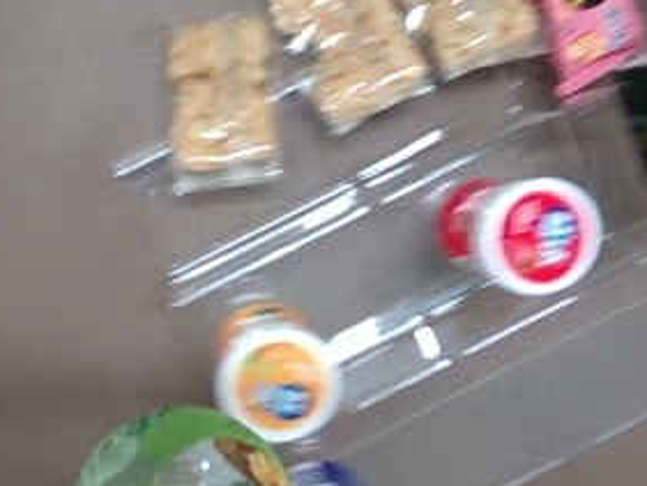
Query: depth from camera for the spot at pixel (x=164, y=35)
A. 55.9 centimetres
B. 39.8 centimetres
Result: A.
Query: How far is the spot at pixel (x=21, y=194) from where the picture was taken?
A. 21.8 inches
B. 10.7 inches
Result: A.
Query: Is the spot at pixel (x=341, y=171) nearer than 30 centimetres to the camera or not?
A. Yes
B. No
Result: B.
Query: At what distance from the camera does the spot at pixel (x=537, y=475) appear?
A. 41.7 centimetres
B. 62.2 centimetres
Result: B.
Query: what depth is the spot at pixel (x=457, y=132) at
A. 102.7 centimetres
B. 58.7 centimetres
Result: B.
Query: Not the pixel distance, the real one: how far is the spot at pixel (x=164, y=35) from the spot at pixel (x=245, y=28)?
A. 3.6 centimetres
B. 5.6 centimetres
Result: B.
